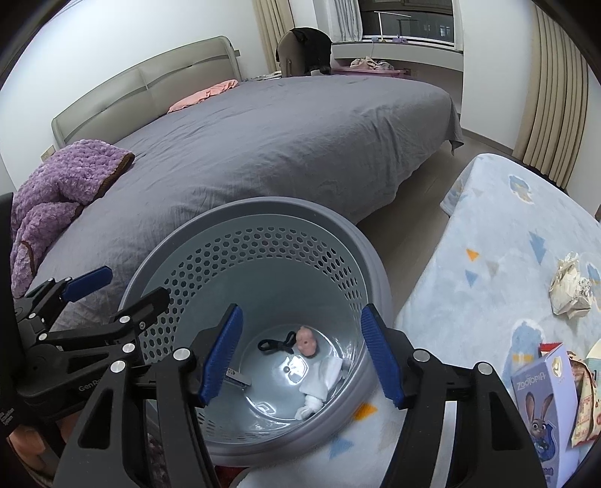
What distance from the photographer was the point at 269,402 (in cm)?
33.3

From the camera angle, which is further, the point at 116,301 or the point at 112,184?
the point at 112,184

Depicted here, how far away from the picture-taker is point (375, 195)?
0.577m

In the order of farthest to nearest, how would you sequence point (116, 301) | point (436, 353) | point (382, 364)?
1. point (116, 301)
2. point (436, 353)
3. point (382, 364)

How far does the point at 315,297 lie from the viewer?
33.4 centimetres

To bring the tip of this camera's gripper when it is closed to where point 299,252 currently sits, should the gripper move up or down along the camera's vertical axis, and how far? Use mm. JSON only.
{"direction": "up", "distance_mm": 41}

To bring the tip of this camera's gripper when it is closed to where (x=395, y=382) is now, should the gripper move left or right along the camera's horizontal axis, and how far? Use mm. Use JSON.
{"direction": "right", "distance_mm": 31}

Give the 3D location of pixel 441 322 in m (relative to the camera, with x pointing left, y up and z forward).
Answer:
(-0.109, -0.052, 0.151)

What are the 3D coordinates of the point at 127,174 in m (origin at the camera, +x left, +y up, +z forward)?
(0.469, 0.220, 0.462)

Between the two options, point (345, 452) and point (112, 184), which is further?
point (112, 184)

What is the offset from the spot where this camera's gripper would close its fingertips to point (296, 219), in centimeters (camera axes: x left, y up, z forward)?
(0.6, 7.7, 12.3)

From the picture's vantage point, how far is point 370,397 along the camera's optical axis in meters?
0.128

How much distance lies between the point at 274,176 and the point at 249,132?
0.502ft

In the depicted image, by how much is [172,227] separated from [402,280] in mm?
672

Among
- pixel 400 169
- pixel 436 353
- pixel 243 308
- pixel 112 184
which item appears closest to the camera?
pixel 436 353

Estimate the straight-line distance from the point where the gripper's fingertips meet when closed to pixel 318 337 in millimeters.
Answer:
290

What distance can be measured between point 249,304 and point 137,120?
83.49 inches

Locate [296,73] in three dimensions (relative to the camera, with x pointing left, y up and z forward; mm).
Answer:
(48, 1565, 1525)

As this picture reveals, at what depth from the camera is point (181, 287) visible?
0.274 meters

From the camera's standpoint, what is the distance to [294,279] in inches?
12.90

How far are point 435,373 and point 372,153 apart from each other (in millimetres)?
533

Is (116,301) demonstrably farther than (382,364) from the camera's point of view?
Yes

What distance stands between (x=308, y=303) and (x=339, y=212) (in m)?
0.238

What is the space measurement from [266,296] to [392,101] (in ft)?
2.063

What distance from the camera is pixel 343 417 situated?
111 millimetres

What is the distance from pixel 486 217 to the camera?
0.696 feet

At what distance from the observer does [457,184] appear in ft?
1.367
